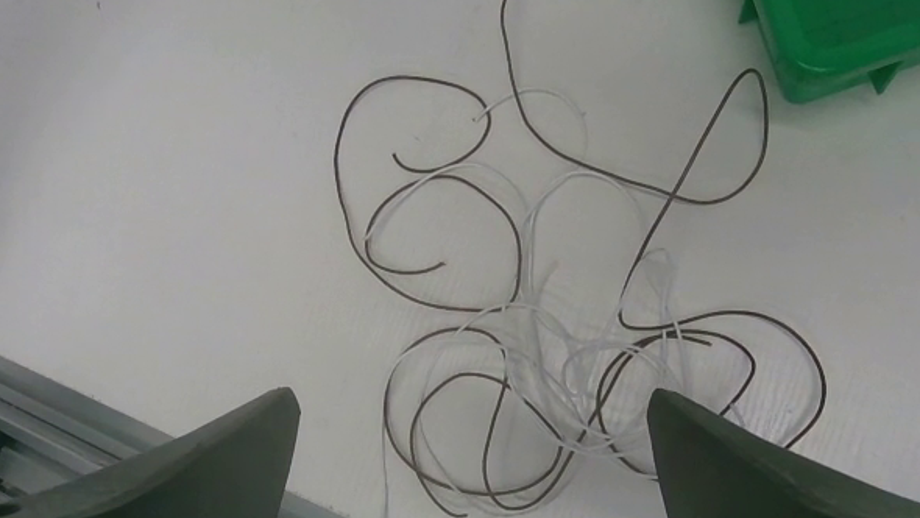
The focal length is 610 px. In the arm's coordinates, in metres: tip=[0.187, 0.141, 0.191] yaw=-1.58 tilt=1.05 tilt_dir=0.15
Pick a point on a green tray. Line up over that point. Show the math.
Green tray: at (847, 21)
Spot straight below the gripper: (566, 418)
Gap right in the image ≈ 0.147 m
Gap up in the image ≈ 0.196 m
Image right, in the arm's axes = (cos(yaw), sin(yaw)) = (cos(-1.58), sin(-1.58)) = (-0.009, -1.000)
Image up, in the arm's axes = (-sin(yaw), cos(yaw)) = (1.000, -0.009)
Move = gap right * image right + gap up * image up = 0.147 * (-0.009, -1.000) + 0.196 * (1.000, -0.009) = (0.195, -0.149) m
Target = tip + move = (0.187, 0.141) + (0.195, -0.149) = (0.382, -0.008) m
Length of the move = sqrt(0.195^2 + (-0.149)^2) = 0.245 m
Lined up already (within 0.02 m)? 0.245 >= 0.02, so no
